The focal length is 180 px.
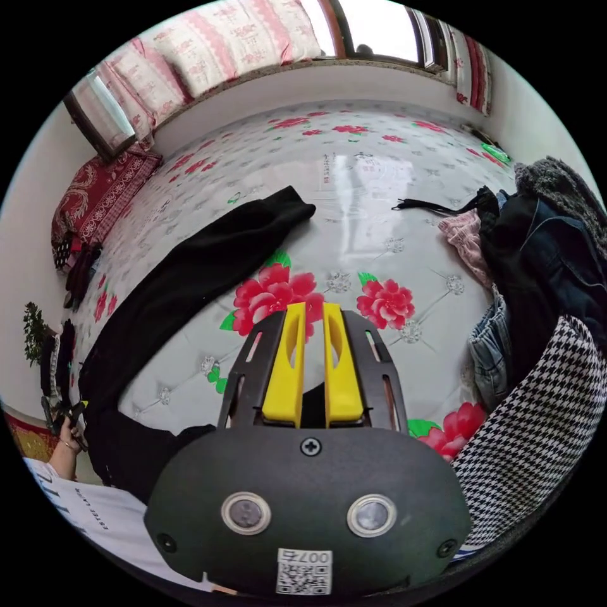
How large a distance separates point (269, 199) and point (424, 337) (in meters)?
0.386

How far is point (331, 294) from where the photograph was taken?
0.894 ft

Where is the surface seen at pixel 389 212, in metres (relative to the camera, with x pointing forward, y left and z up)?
(0.314, -0.183, 0.200)

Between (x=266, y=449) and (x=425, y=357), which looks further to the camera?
(x=425, y=357)

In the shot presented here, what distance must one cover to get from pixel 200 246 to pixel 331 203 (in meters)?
0.299

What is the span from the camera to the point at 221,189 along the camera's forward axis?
469mm

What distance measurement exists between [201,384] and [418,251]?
0.443 m

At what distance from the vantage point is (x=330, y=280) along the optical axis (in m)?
0.281

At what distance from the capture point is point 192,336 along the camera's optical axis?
292 mm

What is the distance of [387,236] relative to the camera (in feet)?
0.967

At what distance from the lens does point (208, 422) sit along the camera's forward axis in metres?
0.232

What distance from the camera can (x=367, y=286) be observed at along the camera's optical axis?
0.267 metres

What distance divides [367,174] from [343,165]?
80 millimetres

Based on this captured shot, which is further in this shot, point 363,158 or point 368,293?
point 363,158

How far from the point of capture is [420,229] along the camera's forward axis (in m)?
0.289

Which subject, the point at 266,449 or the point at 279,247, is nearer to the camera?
the point at 266,449

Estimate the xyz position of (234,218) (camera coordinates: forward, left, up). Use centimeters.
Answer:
(33.4, 14.1, 19.2)

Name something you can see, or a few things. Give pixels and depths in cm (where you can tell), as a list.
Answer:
- houndstooth cloth (537,411)
- bed (379,158): 40.2 cm
